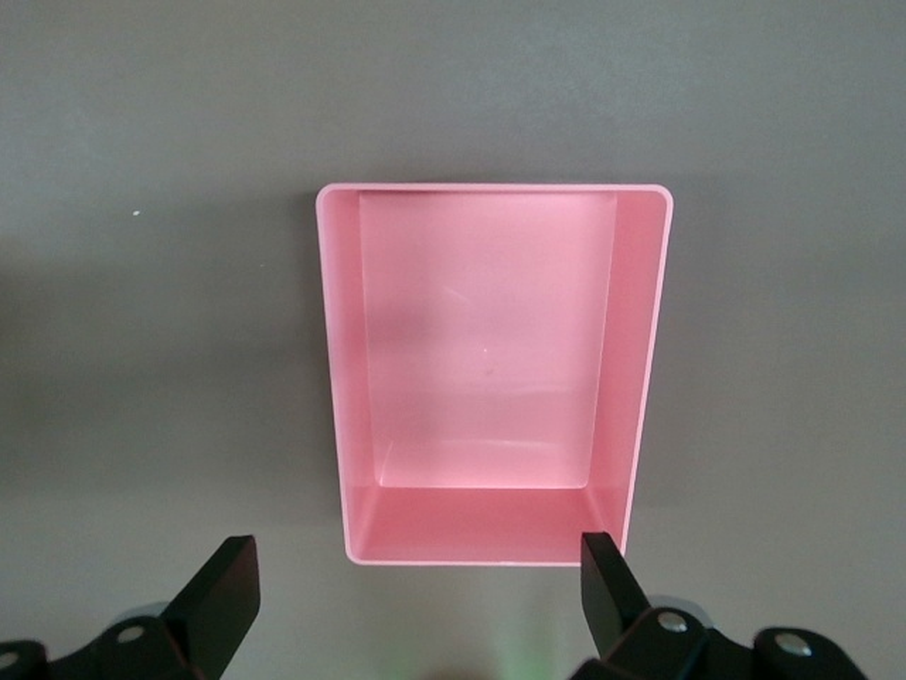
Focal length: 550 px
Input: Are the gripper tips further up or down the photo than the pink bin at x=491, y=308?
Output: In the photo, the gripper tips appear further down.
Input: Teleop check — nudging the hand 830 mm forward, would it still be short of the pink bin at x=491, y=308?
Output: no
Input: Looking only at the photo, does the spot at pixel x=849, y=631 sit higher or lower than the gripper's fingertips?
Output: The spot at pixel x=849, y=631 is lower in the photo.
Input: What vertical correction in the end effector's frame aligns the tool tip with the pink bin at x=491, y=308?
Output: Move 5.2 cm up.
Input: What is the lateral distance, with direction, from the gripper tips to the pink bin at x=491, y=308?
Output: Approximately 4.6 cm to the right.
